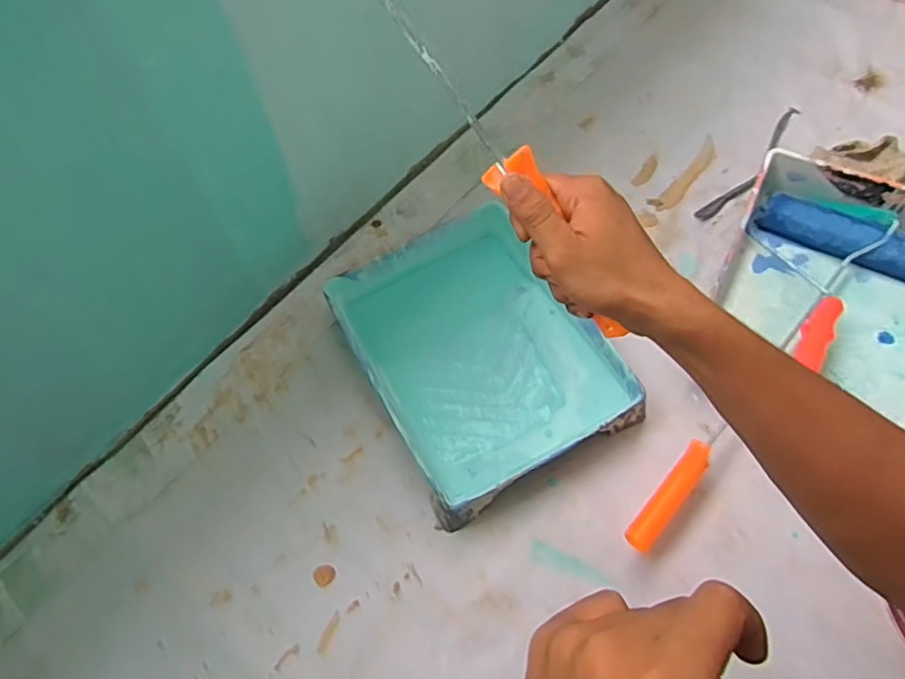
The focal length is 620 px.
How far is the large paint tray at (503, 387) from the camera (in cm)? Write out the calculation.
Edges: (429, 231), (544, 464)
Real size ~ 32.6 cm
Apparent size = sqrt((544 - 429)**2 + (464 - 231)**2) = 260 px
Distance = focal length * real size / apparent size = 620 * 32.6 / 260 = 77.7 cm
